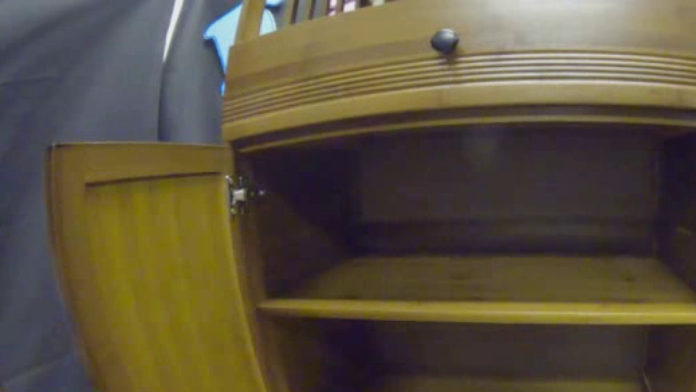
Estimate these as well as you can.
### the camera and the spot at pixel (302,114) less than 35 cm apart? Write 1 for yes and 0 for no.
0

### what is distance of the spot at pixel (254,258) to the camera
~55.5 cm

### need distance the spot at pixel (547,318) to the spot at pixel (549,211)
~37.0 cm

### Tell me if the spot at pixel (549,211) is farther away than the spot at pixel (338,19). Write 1 for yes and 0 for no.
1

### How far apart, point to point, are the spot at pixel (298,175) and the spot at pixel (254,258)?
~17.3 cm

